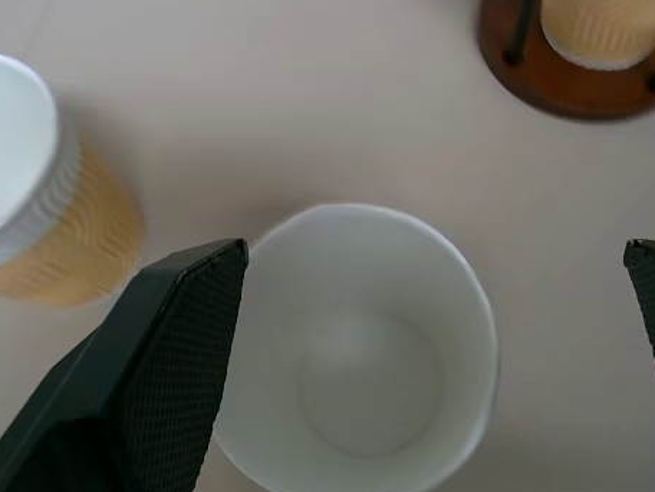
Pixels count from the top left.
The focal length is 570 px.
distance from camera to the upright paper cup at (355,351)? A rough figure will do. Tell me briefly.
The upright paper cup at (355,351) is at a depth of 22 cm.
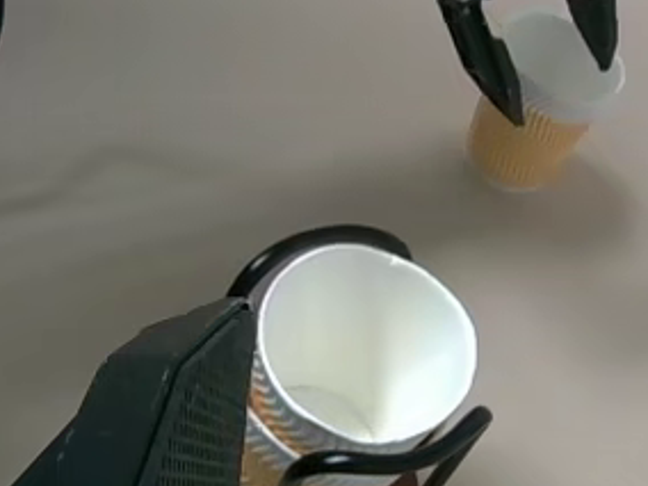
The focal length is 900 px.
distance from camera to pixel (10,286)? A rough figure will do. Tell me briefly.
Pixel (10,286) is at a depth of 39 cm.
